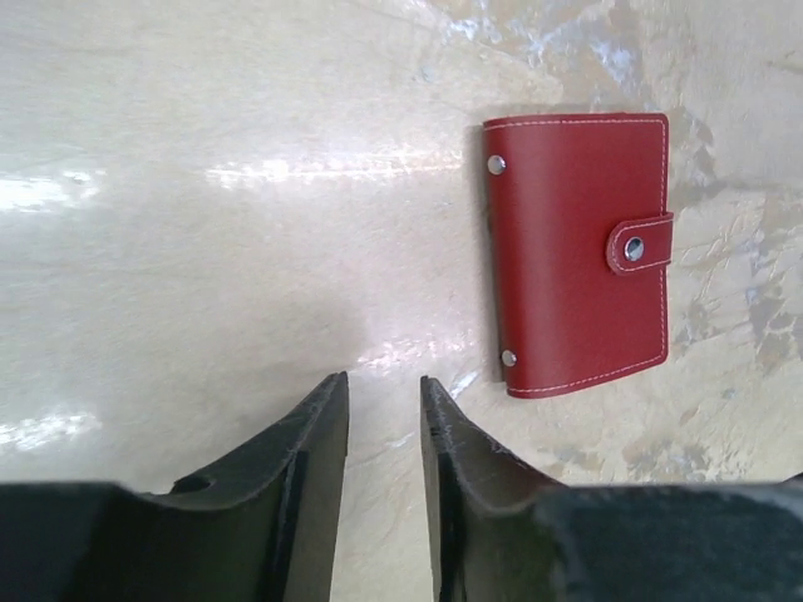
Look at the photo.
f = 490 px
Sideways, where's the wallet at (581, 222) compared to the fingertips, in inches? Roughly is fine. Format: JSON Count right as positive.

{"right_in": 3}

